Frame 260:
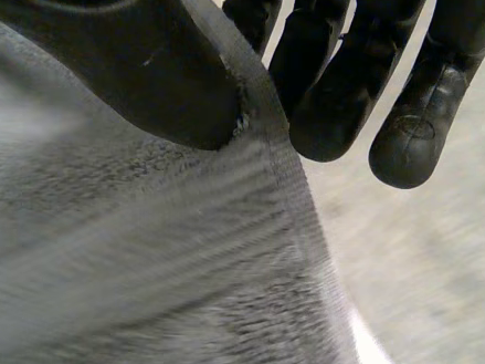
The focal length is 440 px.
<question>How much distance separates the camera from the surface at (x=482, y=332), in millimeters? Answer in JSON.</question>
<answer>{"value_mm": 564}</answer>
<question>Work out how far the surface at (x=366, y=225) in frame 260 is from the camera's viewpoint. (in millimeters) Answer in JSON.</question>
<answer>{"value_mm": 624}</answer>
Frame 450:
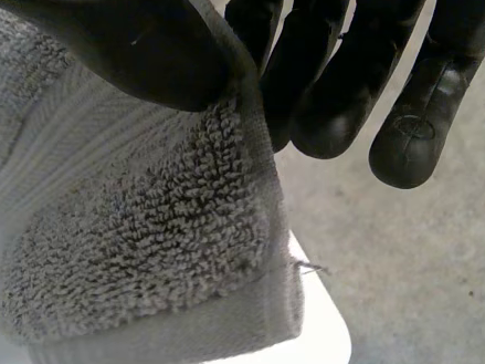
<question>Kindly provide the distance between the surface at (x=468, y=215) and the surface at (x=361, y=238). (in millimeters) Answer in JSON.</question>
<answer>{"value_mm": 165}</answer>
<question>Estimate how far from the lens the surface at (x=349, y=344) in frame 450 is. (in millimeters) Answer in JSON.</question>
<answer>{"value_mm": 720}</answer>
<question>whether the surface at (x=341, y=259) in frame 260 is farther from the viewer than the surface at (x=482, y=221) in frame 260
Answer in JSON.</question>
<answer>{"value": true}</answer>
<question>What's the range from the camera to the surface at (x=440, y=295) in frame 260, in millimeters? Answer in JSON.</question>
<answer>{"value_mm": 585}</answer>
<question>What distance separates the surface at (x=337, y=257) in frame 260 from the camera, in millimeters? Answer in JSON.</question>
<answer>{"value_mm": 648}</answer>
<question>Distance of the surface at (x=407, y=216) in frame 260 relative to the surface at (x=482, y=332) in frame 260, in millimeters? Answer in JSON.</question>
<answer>{"value_mm": 184}</answer>
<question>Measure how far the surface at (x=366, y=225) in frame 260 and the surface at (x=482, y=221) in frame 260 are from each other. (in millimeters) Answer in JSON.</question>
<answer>{"value_mm": 152}</answer>
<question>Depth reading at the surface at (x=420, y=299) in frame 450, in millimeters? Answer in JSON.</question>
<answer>{"value_mm": 685}</answer>
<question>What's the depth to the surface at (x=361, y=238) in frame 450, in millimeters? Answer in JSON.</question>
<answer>{"value_mm": 701}</answer>
